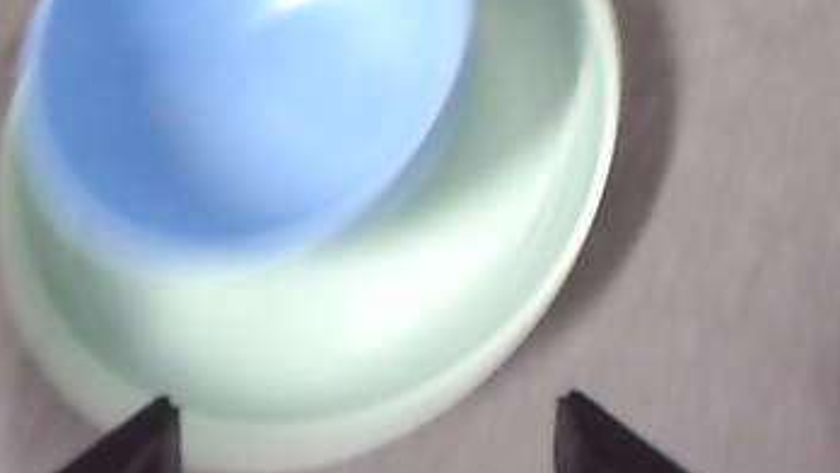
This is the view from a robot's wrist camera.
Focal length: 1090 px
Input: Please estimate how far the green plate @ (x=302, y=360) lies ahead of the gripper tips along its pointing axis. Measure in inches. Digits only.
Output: 6.7
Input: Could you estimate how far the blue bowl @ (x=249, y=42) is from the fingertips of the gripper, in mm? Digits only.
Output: 240
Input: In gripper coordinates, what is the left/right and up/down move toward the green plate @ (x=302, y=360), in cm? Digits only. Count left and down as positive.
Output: [1.8, 9.4]
